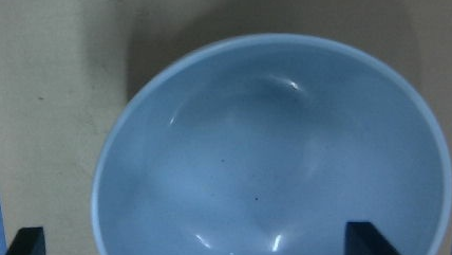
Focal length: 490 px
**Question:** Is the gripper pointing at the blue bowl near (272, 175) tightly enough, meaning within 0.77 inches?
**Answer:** No

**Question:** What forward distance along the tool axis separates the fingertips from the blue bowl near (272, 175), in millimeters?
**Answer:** 76 millimeters

